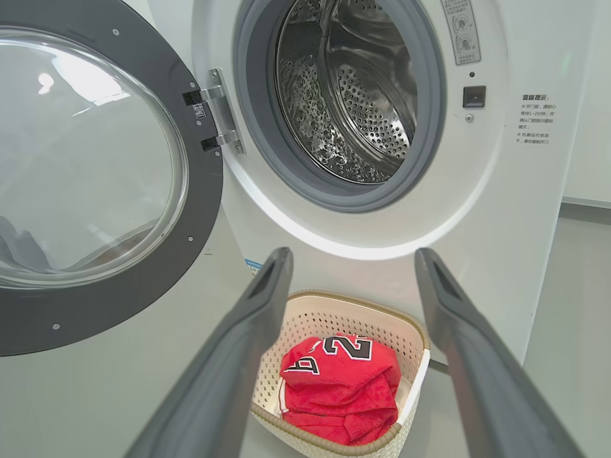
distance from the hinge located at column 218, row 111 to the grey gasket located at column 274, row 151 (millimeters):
107
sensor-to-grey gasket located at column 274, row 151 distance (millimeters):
521
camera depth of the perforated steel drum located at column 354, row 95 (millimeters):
728
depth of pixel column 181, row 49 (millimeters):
480
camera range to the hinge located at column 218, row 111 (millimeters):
513
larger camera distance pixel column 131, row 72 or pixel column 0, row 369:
pixel column 0, row 369
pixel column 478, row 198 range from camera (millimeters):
329
